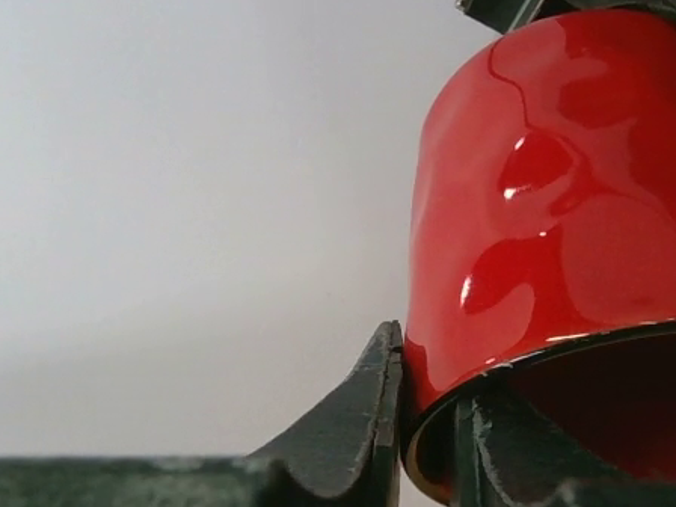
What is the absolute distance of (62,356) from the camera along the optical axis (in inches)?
19.11

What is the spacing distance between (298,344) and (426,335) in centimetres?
38.7

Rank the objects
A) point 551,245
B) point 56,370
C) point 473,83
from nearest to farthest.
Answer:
point 551,245, point 473,83, point 56,370

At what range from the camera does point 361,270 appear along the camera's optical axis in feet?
1.58

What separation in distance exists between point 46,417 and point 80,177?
0.17 metres

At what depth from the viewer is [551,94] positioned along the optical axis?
0.11m

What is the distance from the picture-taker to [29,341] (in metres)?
0.48

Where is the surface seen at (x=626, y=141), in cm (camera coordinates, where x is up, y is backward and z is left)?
(1.8, -10.0, -4.7)

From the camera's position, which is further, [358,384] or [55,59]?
[55,59]

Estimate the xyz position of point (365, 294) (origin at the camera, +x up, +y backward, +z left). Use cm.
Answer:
(-3.1, -48.5, -2.2)

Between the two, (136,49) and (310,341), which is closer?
(136,49)

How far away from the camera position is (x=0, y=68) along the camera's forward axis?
445 mm

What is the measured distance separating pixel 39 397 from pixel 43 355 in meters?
0.03

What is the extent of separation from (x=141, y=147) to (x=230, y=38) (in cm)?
9.4

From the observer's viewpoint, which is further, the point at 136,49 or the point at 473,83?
the point at 136,49

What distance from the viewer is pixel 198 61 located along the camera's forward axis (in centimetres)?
45.0

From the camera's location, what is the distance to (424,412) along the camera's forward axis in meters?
0.10

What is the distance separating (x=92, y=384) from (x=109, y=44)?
233 millimetres

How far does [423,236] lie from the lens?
0.12m

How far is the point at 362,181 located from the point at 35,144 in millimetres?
214

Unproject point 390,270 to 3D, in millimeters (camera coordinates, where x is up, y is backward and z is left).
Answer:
(-13, -482, -40)

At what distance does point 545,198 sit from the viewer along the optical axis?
3.96 inches

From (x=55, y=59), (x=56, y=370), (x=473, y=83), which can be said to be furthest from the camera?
(x=56, y=370)
